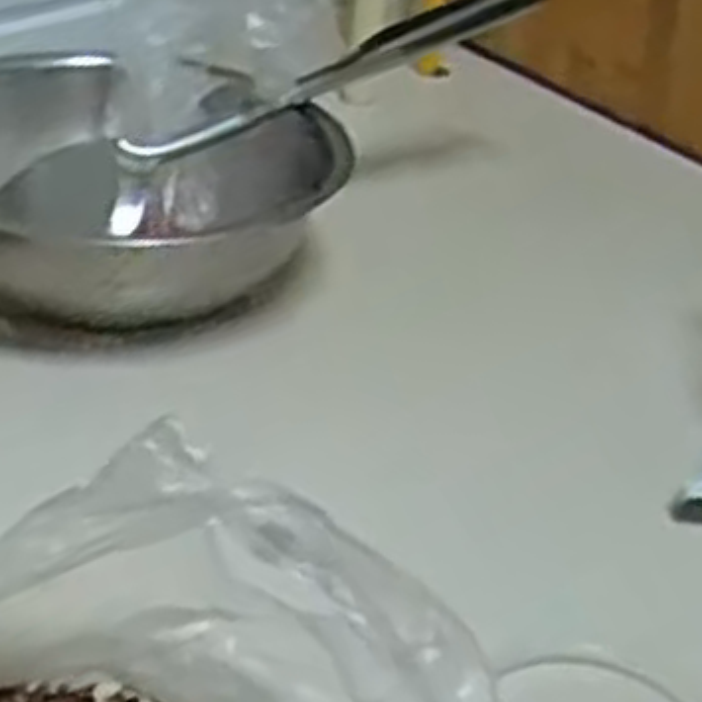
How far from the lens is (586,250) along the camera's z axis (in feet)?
2.656

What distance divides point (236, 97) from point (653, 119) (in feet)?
1.187

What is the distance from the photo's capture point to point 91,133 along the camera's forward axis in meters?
0.759

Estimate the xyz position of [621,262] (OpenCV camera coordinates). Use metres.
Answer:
(0.144, -0.048, 0.778)

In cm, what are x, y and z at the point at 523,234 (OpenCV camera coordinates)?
(10.0, -6.8, 85.3)

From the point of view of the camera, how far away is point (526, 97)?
864 millimetres

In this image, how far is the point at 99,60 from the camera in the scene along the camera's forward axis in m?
0.741

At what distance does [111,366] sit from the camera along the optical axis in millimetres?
688

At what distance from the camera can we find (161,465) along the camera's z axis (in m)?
0.356

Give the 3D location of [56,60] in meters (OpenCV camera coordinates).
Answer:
(-0.149, -0.147, 0.730)

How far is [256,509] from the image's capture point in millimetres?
355

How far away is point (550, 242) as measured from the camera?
0.833 metres

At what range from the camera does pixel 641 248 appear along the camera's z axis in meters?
0.766
